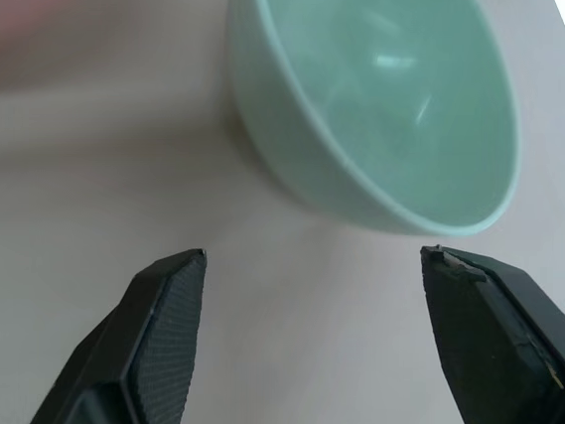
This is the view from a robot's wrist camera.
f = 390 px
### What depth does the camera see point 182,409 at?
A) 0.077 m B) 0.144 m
A) 0.077 m

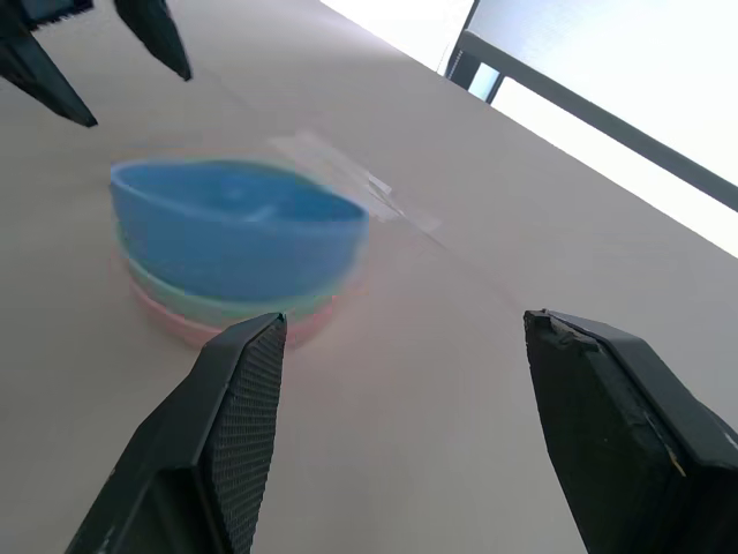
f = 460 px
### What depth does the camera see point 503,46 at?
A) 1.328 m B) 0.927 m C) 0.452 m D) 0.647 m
B) 0.927 m

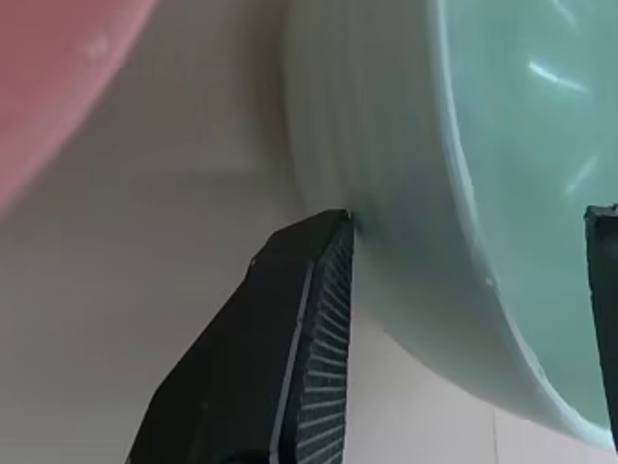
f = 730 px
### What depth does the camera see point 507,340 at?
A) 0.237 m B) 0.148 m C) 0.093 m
C) 0.093 m

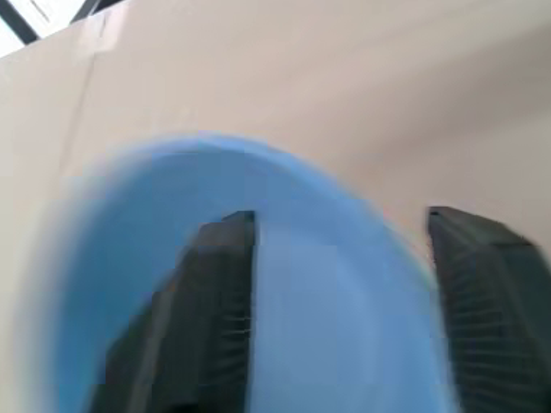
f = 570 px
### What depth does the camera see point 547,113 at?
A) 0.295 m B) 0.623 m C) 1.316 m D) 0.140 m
A) 0.295 m

